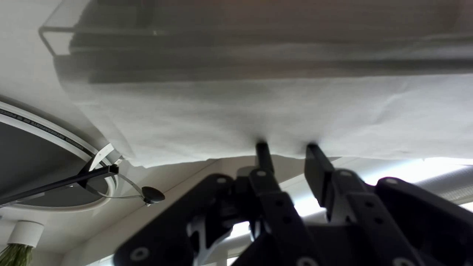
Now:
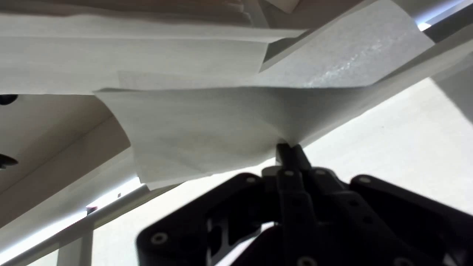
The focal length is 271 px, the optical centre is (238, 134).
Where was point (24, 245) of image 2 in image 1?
hidden
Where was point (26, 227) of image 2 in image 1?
hidden
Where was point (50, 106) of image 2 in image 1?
hidden
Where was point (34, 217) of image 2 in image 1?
hidden
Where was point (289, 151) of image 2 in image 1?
on the gripper
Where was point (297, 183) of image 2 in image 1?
on the gripper
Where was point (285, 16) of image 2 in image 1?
out of view
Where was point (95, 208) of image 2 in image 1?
hidden
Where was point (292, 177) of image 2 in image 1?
on the gripper
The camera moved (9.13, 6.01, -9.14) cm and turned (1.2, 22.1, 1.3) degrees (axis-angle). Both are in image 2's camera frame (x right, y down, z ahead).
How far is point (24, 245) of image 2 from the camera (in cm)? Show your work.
In image 1: hidden, so can't triangulate
Depth ≈ 71.9 cm
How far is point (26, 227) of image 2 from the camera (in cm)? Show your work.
In image 1: hidden, so can't triangulate
Depth ≈ 63.9 cm
